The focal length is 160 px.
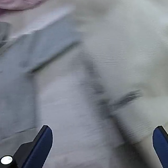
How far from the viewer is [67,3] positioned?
1.893 feet

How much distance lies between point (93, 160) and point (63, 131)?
0.306 ft

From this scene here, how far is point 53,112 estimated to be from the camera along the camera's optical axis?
14.94 inches

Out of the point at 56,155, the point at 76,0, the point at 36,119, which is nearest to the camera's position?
the point at 76,0

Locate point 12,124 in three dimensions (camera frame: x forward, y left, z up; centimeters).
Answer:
(41.2, 20.1, -10.9)

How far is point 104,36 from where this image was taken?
237mm

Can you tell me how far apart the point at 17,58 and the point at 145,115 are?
1.528 ft

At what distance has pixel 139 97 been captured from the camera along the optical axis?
0.677 ft

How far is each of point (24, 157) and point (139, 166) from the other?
259 mm

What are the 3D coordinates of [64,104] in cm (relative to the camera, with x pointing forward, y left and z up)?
(37.8, 4.6, -4.7)

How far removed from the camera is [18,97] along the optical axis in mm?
441

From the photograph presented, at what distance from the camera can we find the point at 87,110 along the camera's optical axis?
0.352 meters

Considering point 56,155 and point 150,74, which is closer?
point 150,74

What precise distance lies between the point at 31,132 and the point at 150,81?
0.307m

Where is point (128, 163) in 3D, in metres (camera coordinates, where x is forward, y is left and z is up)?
(0.279, -0.084, -0.153)

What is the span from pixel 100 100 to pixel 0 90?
0.341 m

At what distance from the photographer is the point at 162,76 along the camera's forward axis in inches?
7.92

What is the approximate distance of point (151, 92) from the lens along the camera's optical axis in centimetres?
20.4

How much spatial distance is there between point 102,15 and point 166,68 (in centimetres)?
13.0

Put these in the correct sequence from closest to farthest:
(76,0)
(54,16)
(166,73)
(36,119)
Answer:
(166,73) < (76,0) < (36,119) < (54,16)

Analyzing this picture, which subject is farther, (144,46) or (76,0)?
(76,0)

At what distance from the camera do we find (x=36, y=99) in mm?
414

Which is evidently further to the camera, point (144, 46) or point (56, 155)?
point (56, 155)
